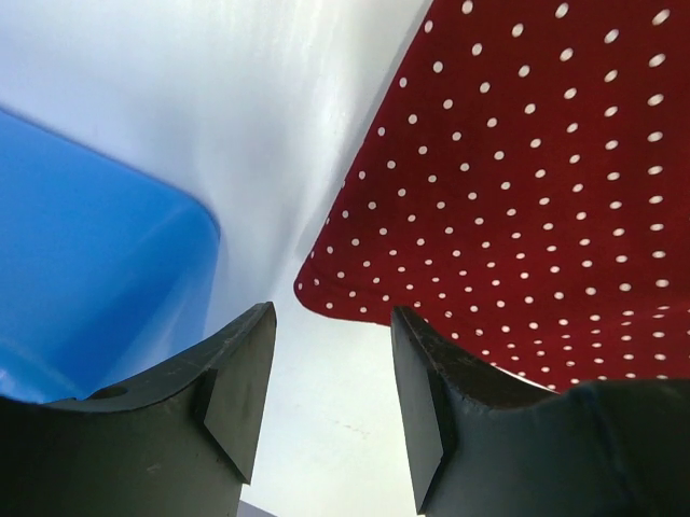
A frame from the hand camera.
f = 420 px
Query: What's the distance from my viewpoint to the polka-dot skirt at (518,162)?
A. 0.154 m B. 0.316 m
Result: A.
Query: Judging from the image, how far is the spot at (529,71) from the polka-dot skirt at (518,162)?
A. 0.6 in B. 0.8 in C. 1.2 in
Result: C.
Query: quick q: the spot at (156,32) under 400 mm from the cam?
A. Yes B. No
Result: A.
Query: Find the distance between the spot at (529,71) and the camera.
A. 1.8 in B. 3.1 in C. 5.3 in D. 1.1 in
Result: C.
